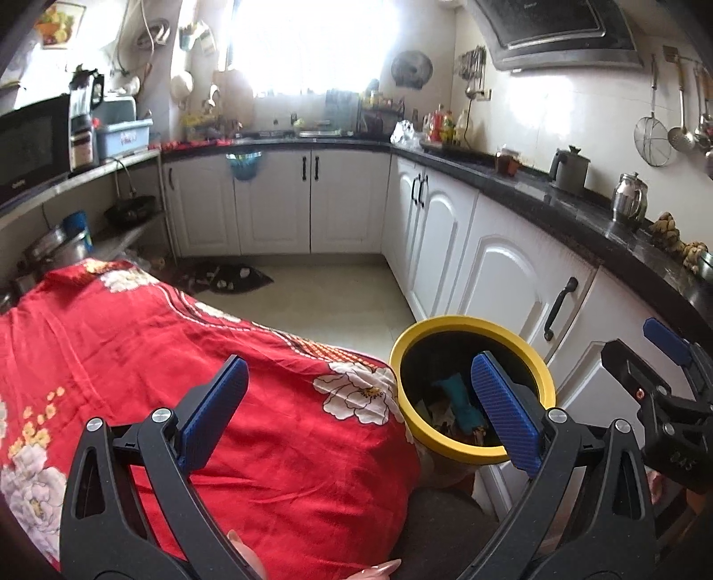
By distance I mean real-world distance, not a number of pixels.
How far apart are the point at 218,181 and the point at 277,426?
4.559 ft

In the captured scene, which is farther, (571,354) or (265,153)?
(265,153)

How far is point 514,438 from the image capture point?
0.07 metres

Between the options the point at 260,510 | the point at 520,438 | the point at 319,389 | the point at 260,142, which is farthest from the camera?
the point at 260,142

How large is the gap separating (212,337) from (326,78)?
1.91 m

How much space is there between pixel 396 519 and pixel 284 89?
83.12 inches

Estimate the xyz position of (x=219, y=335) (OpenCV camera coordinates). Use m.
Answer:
(-0.172, 0.064, 0.310)

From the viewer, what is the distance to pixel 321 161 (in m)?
1.29

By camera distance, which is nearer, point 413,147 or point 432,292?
point 432,292

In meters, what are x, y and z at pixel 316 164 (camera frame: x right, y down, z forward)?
(-0.201, -0.605, 1.290)

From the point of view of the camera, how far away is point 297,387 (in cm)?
26.5

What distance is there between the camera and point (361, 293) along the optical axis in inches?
56.57

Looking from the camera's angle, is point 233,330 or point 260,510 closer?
point 260,510

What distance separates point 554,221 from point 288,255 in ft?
4.59

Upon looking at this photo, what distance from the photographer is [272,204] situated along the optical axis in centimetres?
137.1

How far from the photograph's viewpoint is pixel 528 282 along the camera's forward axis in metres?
0.46

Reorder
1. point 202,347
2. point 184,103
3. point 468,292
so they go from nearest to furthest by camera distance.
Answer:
point 202,347, point 468,292, point 184,103

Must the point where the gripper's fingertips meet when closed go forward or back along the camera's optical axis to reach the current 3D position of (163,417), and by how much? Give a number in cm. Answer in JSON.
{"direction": "back", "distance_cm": 7.1}

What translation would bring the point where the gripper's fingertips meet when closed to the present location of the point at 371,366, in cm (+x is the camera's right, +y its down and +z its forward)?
(1.7, 5.9, 17.4)

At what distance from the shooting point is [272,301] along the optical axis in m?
1.32

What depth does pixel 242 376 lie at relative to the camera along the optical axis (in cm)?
10.0

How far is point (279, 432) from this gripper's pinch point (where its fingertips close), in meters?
0.14

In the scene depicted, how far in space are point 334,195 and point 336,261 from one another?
1.296 ft

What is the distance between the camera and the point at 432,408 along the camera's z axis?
524 mm

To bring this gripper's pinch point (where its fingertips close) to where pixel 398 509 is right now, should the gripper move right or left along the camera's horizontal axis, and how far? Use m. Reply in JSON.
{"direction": "right", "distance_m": 0.039}

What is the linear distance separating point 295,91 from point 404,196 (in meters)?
1.17

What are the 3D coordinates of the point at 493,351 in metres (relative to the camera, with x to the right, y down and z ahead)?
(0.250, 0.124, 0.447)
